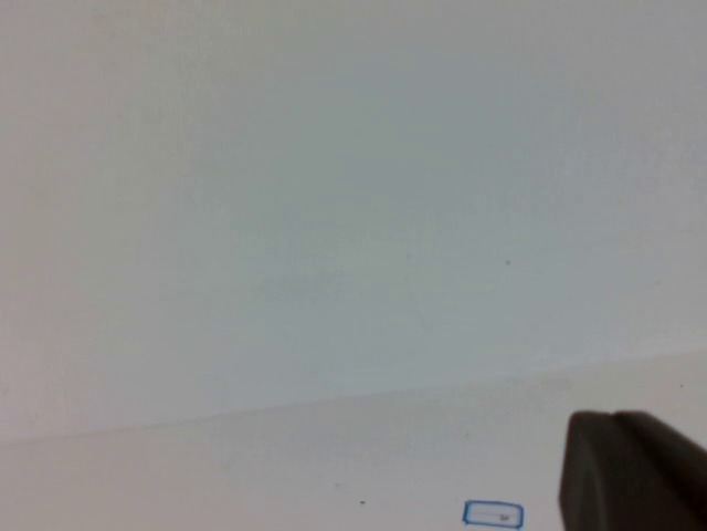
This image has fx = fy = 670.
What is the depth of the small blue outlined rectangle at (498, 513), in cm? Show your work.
Actual span ~ 3.7 cm
Edge pixels: (464, 511), (523, 516)
Span in the image = sqrt((523 - 464)**2 + (516 - 511)**2) = 59 px
Distance from the camera = focal length * actual span / span in the image = 670 * 3.7 / 59 = 42.0 cm
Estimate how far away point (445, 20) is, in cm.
47.6
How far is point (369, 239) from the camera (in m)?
0.551
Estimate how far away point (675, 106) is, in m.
0.528
